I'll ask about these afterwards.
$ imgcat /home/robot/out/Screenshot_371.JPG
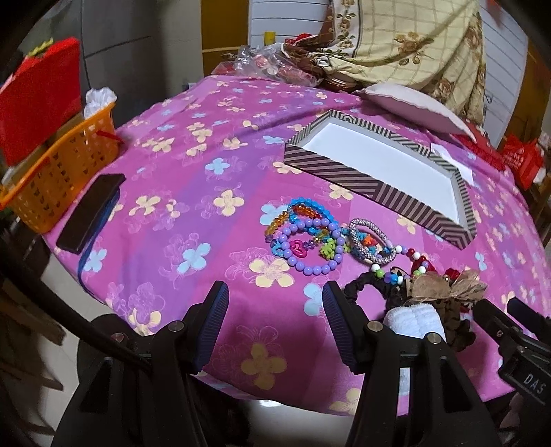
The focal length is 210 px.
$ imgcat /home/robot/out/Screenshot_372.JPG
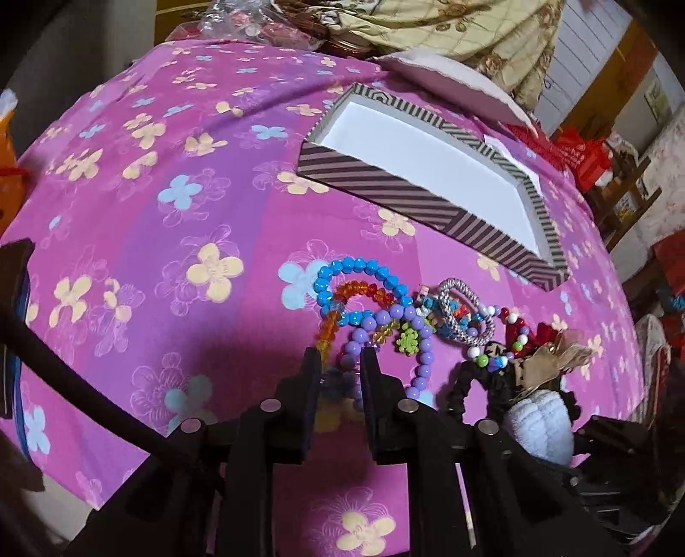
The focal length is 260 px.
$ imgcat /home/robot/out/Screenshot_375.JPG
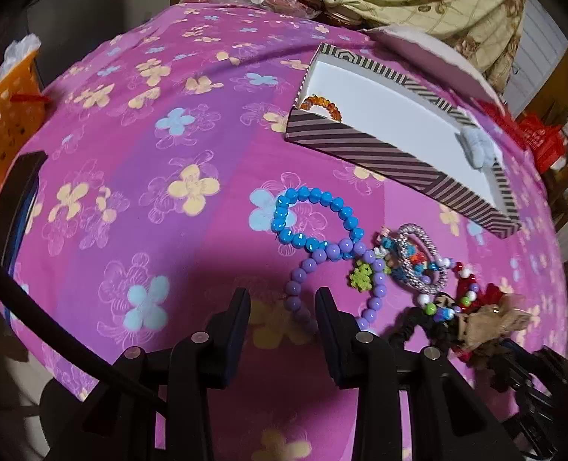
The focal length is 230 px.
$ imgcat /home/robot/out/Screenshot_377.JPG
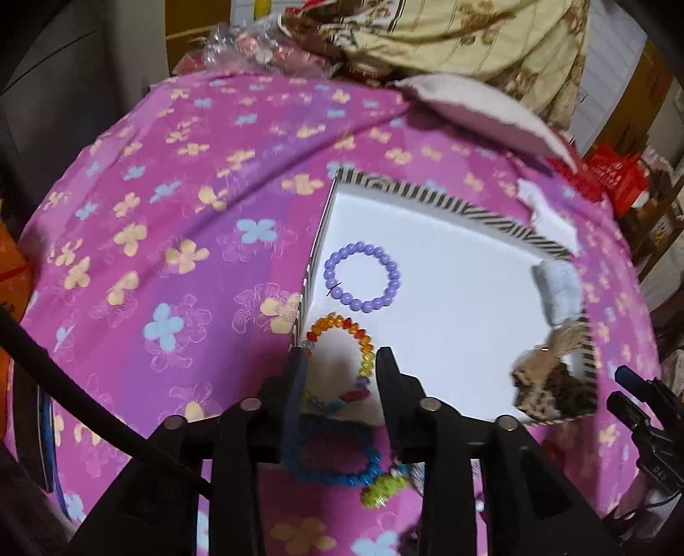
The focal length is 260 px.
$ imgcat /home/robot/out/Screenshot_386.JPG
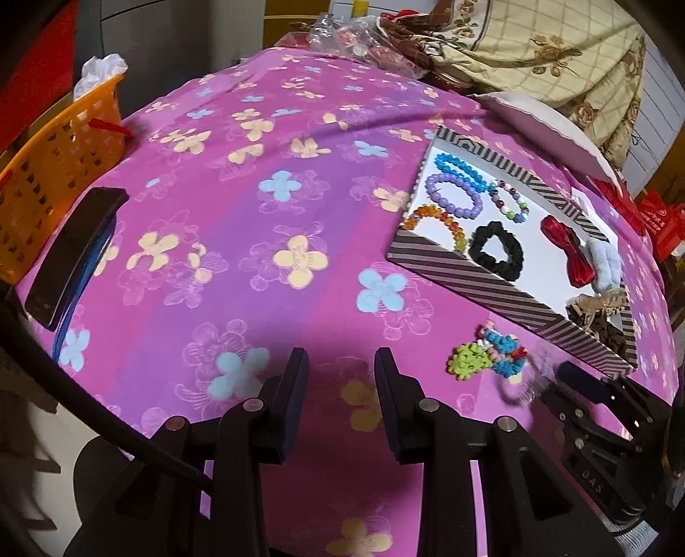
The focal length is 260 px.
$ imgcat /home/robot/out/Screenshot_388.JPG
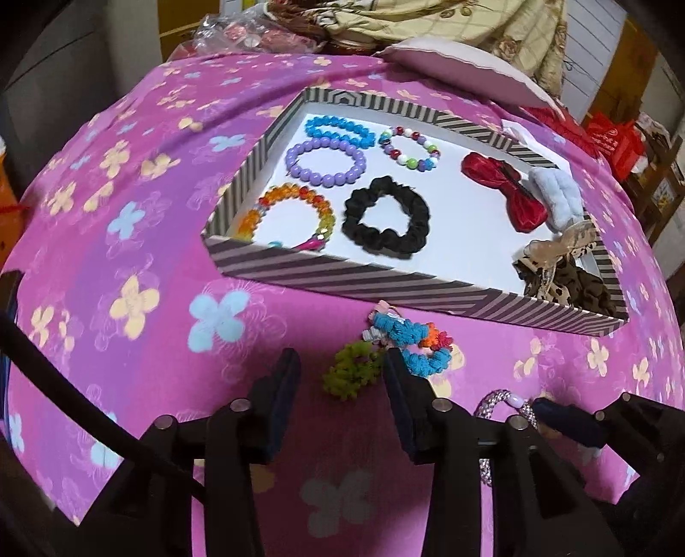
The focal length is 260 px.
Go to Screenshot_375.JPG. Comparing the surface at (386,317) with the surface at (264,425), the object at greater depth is the surface at (386,317).
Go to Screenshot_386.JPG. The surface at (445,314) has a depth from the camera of 18.4 cm.
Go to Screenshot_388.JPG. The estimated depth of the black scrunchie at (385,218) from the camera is 18.2 cm.
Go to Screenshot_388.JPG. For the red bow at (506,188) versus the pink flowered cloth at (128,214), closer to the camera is the pink flowered cloth.
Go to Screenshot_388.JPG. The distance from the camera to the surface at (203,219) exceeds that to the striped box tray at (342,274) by 4.0 cm.
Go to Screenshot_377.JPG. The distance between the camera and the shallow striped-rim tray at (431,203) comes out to 27.1 cm.
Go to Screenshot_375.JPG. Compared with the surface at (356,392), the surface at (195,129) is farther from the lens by 6.7 cm.
